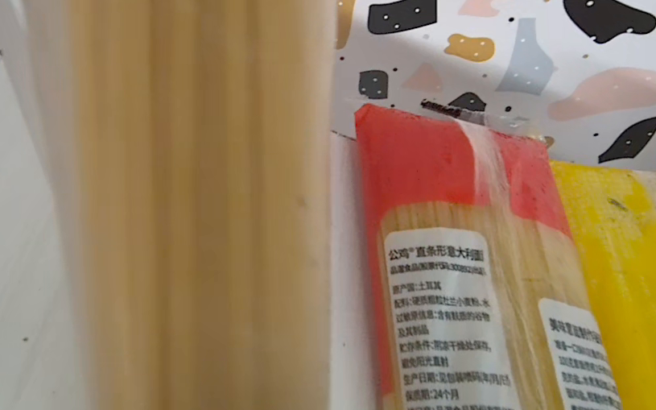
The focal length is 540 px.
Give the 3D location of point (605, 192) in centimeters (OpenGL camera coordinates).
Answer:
(11.3, 0.6, -25.0)

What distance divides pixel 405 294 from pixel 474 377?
0.029 metres

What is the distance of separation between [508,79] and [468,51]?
3.5 cm

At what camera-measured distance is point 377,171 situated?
0.678ft

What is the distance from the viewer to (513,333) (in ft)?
0.600

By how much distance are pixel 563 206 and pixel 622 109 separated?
20.4 centimetres

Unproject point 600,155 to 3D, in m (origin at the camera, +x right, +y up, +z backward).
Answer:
(0.192, 0.035, -0.428)

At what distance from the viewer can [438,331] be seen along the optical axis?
17.6cm

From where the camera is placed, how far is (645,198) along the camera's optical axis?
0.254m

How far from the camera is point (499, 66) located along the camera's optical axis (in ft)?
1.217

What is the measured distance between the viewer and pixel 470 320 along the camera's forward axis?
179mm

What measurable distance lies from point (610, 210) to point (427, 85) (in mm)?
170

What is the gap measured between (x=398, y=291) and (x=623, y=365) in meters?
0.088

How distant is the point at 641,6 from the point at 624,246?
0.536 feet

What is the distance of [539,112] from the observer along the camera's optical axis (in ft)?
1.313

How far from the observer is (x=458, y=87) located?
0.387m

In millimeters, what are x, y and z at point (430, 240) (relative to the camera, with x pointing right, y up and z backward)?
(32, -10, -189)

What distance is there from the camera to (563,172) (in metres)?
0.250
